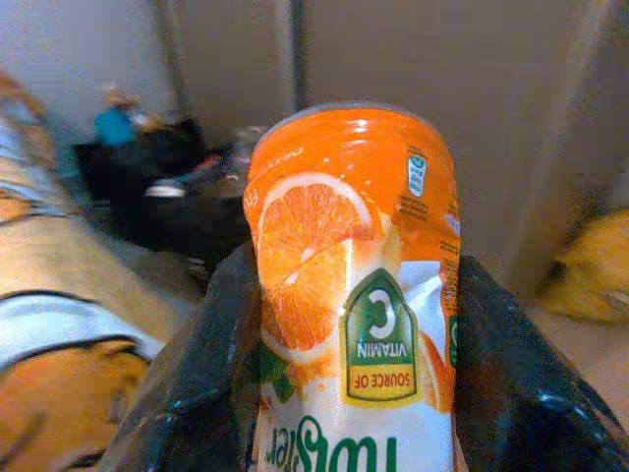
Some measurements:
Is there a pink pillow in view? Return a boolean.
false
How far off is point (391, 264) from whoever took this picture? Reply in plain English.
Along the camera's viewing axis, point (391, 264) is 0.072 m out.
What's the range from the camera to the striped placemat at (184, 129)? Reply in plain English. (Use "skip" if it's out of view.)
skip
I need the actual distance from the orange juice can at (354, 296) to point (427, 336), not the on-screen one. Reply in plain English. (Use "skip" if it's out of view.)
As the crow flies, the orange juice can at (354, 296) to point (427, 336) is 0.015 m.
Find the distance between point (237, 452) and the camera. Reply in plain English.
The distance between the lens and point (237, 452) is 0.063 m.
